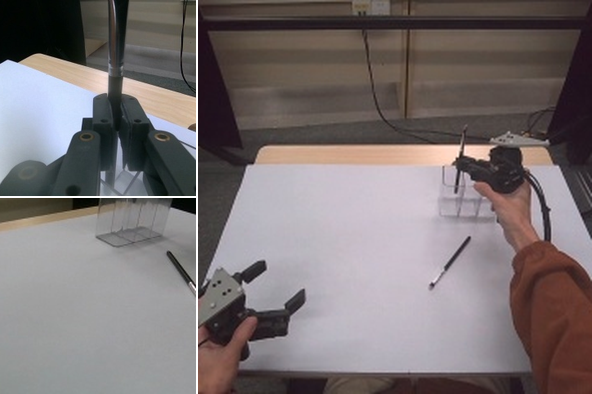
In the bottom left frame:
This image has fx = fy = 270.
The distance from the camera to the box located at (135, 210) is forty-four centimetres.
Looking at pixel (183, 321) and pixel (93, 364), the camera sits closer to pixel (93, 364).
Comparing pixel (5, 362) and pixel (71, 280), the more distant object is pixel (71, 280).
